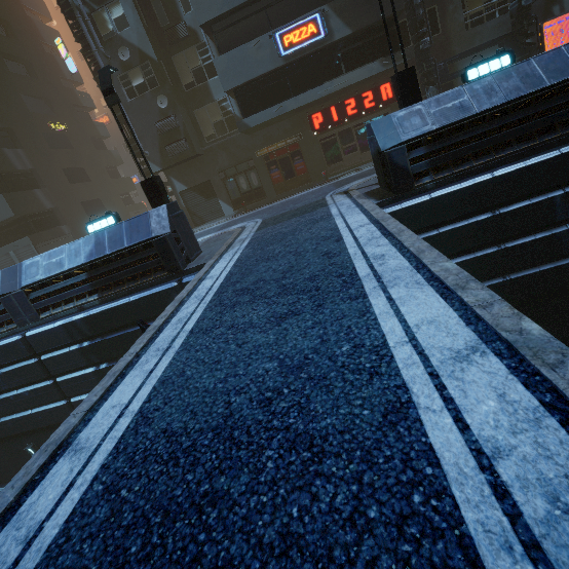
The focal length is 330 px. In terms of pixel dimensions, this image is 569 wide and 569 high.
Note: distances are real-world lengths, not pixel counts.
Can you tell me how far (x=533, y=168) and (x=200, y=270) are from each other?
867 centimetres

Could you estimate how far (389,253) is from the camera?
17.3ft

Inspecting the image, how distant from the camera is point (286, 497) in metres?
2.09

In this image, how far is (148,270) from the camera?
10.3 metres

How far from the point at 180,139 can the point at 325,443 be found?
63.9ft

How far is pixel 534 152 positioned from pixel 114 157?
37.5 metres

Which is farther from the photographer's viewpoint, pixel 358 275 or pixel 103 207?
pixel 103 207

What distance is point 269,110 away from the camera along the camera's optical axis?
53.8ft

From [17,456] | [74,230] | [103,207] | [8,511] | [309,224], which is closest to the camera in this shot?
[8,511]

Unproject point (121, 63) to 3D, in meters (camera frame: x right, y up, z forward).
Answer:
(-8.86, 12.03, 17.24)

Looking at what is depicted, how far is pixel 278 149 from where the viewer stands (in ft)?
65.6

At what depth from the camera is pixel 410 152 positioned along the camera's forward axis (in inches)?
333

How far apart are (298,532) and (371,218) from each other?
682 cm

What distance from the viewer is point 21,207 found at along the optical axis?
2196 cm

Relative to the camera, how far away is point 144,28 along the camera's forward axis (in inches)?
654

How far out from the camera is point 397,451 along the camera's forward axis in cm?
212

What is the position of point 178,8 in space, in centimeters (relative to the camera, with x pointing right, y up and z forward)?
(-585, 1513, 1741)

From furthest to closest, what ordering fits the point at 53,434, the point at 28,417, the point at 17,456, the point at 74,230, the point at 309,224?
the point at 74,230, the point at 17,456, the point at 28,417, the point at 309,224, the point at 53,434

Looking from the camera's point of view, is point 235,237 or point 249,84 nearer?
point 235,237

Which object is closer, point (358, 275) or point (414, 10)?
point (358, 275)

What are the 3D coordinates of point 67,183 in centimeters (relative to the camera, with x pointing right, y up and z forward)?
(-1846, 861, 2710)

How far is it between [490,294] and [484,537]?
226cm

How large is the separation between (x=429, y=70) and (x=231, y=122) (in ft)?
36.2
